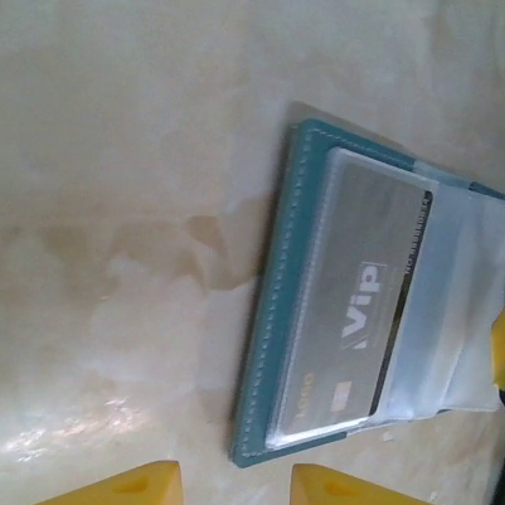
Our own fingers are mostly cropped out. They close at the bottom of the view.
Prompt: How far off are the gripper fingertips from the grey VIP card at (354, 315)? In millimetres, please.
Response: The fingertips are 87 millimeters from the grey VIP card at (354, 315).

